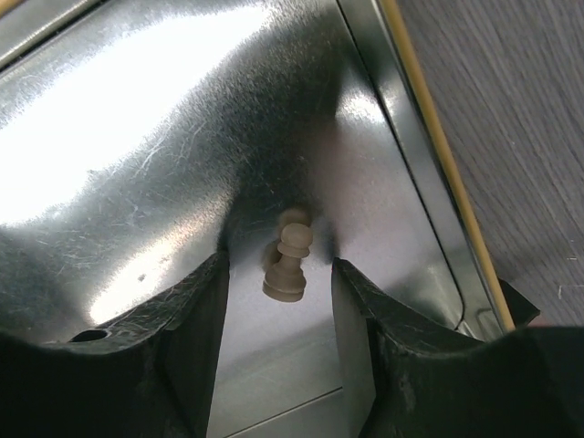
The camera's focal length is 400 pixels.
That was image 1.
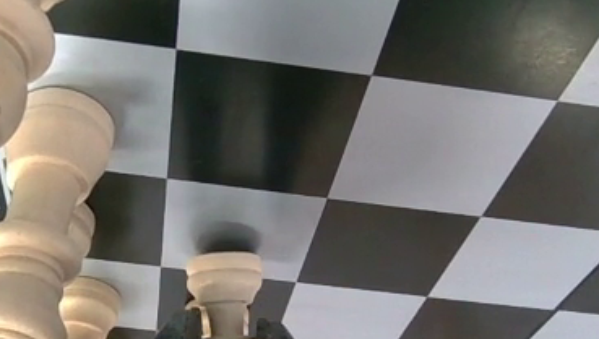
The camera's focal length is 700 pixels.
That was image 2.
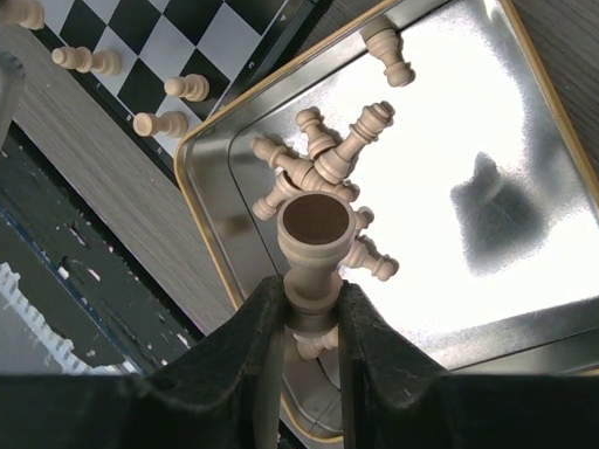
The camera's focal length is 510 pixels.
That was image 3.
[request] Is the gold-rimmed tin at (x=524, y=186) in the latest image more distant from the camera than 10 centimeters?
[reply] yes
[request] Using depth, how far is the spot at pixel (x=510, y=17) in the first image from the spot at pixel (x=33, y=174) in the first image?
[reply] 16.6 centimeters
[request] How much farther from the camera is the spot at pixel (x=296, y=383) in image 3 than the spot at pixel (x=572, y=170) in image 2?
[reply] 15.8 centimeters
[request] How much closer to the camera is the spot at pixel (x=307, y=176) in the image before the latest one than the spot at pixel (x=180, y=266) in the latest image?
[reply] 22.8 centimeters
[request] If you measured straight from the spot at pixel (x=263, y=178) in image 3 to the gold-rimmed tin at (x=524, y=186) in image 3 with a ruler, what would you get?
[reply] 15.1 centimeters
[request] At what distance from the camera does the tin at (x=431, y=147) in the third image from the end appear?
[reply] 14.5 centimeters
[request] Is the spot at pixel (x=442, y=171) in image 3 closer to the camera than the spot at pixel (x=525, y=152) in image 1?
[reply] no
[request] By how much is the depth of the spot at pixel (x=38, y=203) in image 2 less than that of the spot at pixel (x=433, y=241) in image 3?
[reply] 17.2 centimeters
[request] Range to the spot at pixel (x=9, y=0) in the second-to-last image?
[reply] 7.7 centimeters
